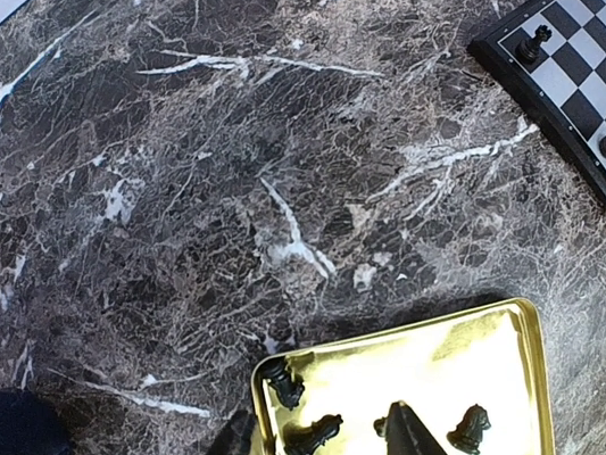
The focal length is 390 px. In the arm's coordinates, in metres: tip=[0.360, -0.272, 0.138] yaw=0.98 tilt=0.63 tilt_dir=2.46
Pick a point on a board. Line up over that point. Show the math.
Board: at (604, 77)
Spot straight below the gripper: (310, 360)
Error right in the image ≈ 0.236 m
Error up in the image ≈ 0.190 m
Image right, in the arm's axes = (cos(yaw), sin(yaw)) = (cos(0.98), sin(0.98)) = (0.557, 0.830)
Image up, in the arm's axes = (-sin(yaw), cos(yaw)) = (-0.830, 0.557)
Move = error right × image right + error up × image up = 0.236 × (0.557, 0.830) + 0.190 × (-0.830, 0.557) = (-0.026, 0.302) m
Target = tip + move = (0.360, -0.272) + (-0.026, 0.302) = (0.334, 0.030) m
Distance to move = √((-0.026)² + 0.302²) = 0.303 m
Already lined up (within 0.02 m)? 0.303 ≥ 0.02, so no
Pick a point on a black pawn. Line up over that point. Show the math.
Black pawn: at (300, 445)
Spot straight below the gripper: (310, 360)
Error right in the image ≈ -0.007 m
Error up in the image ≈ -0.049 m
Image right, in the arm's axes = (cos(yaw), sin(yaw)) = (cos(0.98), sin(0.98)) = (0.557, 0.830)
Image up, in the arm's axes = (-sin(yaw), cos(yaw)) = (-0.830, 0.557)
Move = error right × image right + error up × image up = -0.007 × (0.557, 0.830) + (-0.049) × (-0.830, 0.557) = (0.037, -0.033) m
Target = tip + move = (0.360, -0.272) + (0.037, -0.033) = (0.397, -0.305) m
Distance to move = √(0.037² + (-0.033)²) = 0.050 m
Already lined up (within 0.02 m)? 0.050 ≥ 0.02, so no
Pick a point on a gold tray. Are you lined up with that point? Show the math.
Gold tray: at (447, 364)
Spot straight below the gripper: (310, 360)
Error right in the image ≈ 0.081 m
Error up in the image ≈ -0.008 m
Image right, in the arm's axes = (cos(yaw), sin(yaw)) = (cos(0.98), sin(0.98)) = (0.557, 0.830)
Image up, in the arm's axes = (-sin(yaw), cos(yaw)) = (-0.830, 0.557)
Move = error right × image right + error up × image up = 0.081 × (0.557, 0.830) + (-0.008) × (-0.830, 0.557) = (0.052, 0.063) m
Target = tip + move = (0.360, -0.272) + (0.052, 0.063) = (0.412, -0.209) m
Distance to move = √(0.052² + 0.063²) = 0.082 m
Lined up (within 0.02 m)? 0.082 ≥ 0.02, so no
